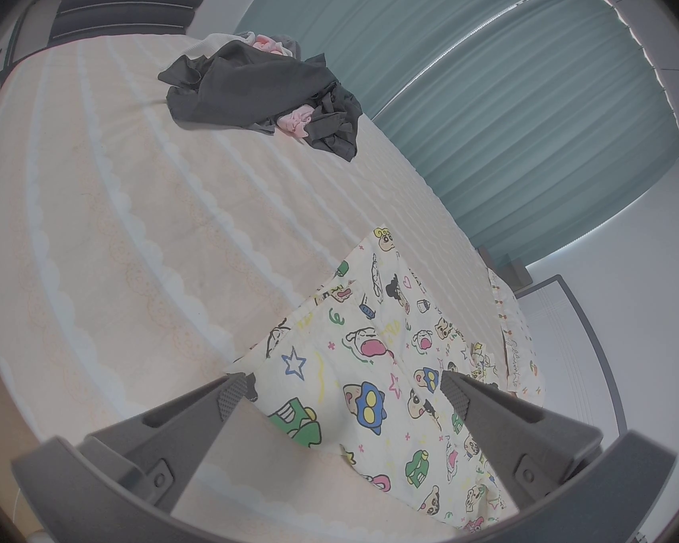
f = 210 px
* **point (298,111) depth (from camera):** 33 centimeters
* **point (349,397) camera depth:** 16 centimeters
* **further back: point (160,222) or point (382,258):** Point (382,258)
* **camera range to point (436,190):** 137 centimeters
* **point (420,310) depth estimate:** 34 centimeters
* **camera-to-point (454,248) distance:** 76 centimeters
